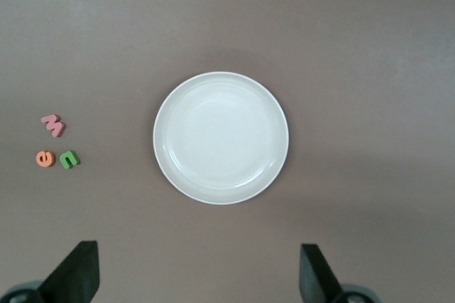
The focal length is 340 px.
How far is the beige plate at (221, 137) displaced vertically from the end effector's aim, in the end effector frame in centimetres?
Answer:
0.1 centimetres up
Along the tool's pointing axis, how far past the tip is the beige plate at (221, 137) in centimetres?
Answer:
35.8 centimetres
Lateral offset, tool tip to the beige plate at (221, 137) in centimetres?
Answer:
0.9 centimetres right
